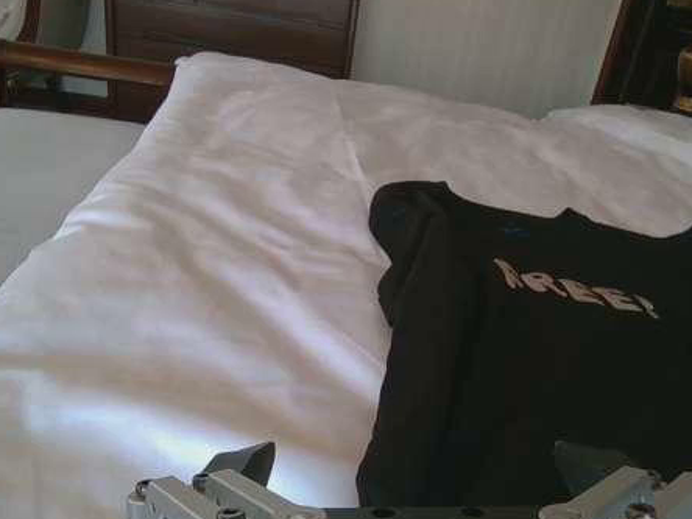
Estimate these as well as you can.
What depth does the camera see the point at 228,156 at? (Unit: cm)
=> 81.4
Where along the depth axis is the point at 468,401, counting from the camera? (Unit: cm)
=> 36.5
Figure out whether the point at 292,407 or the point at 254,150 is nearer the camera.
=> point at 292,407
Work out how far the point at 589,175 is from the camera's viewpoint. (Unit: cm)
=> 101.7
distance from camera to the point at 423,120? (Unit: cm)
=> 123.5
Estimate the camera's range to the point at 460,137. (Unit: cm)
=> 116.4
